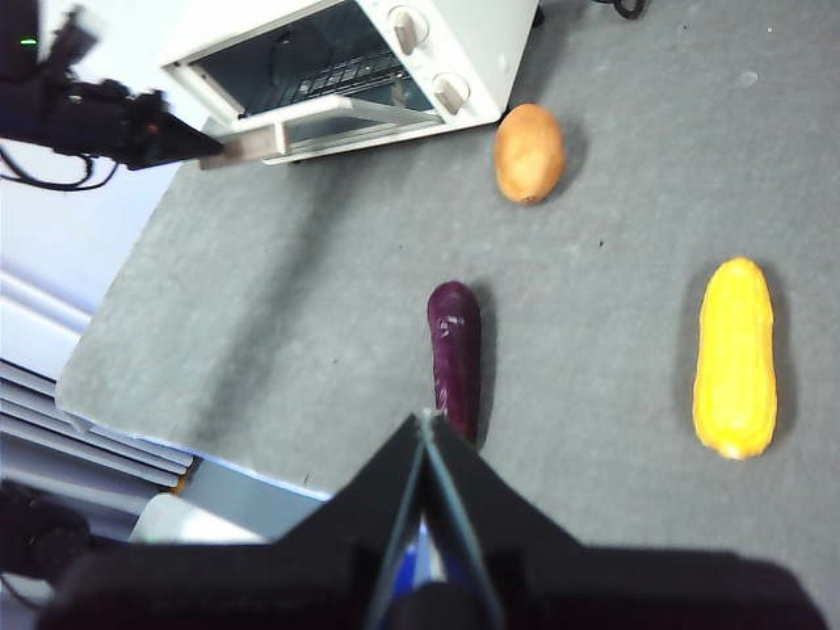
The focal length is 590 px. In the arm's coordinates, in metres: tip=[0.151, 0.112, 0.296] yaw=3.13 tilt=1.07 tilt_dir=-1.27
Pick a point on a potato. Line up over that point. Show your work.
Potato: at (529, 152)
Spot straight below the gripper: (672, 618)
Offset right in the picture ≈ -0.027 m
Offset up in the picture ≈ 0.346 m
Picture right, in the arm's axes = (cos(yaw), sin(yaw)) = (cos(3.13), sin(3.13)) = (-1.000, 0.012)
Picture up, in the arm's axes = (-sin(yaw), cos(yaw)) = (-0.012, -1.000)
Move = offset right × picture right + offset up × picture up = -0.027 × (-1.000, 0.012) + 0.346 × (-0.012, -1.000) = (0.023, -0.346) m
Target = tip + move = (0.151, 0.112) + (0.023, -0.346) = (0.174, -0.234) m
Length of the move = √(0.023² + (-0.346)²) = 0.347 m
Lined up before the move (within 0.02 m)? 0.347 ≥ 0.02, so no
